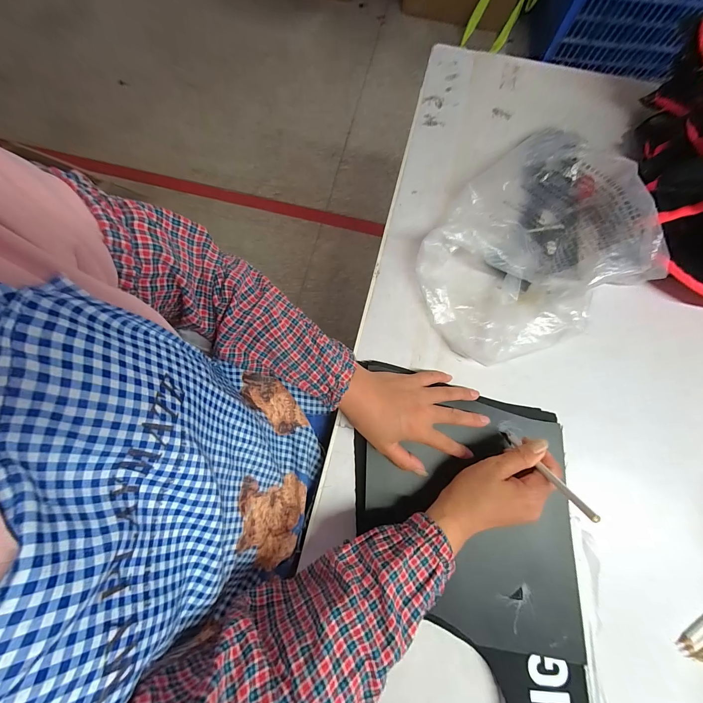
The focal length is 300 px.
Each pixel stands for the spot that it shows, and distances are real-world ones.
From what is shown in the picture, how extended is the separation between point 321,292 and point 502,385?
95.3cm

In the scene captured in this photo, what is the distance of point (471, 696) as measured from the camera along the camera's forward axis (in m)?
0.323

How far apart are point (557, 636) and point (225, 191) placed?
1694mm

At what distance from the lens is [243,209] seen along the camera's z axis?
1354 millimetres

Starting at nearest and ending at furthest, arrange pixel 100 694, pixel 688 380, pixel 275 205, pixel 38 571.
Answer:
pixel 38 571 → pixel 100 694 → pixel 688 380 → pixel 275 205

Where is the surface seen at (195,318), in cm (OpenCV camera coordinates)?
(-15.2, -3.2, 29.0)

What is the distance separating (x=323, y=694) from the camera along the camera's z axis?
0.208m

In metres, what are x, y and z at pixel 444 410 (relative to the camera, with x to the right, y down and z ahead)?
(0.111, 0.070, 0.355)

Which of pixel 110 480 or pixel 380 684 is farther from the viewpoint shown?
pixel 380 684

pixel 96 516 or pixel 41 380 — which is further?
pixel 96 516

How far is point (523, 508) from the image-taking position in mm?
289

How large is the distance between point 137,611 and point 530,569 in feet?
1.251

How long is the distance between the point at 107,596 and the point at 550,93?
837mm

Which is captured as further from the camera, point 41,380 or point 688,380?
point 688,380

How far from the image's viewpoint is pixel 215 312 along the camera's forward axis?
0.301m

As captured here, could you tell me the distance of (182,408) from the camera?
0.217m

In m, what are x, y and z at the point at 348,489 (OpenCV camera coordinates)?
(-0.004, 0.172, 0.371)

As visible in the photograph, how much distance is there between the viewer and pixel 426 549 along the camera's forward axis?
0.279 metres

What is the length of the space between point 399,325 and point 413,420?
13.8 cm

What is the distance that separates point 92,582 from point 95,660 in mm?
41

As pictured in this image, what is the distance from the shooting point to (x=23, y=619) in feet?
0.399

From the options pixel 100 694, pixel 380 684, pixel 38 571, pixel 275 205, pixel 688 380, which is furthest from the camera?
pixel 275 205

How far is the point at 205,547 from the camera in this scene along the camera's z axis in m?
0.237
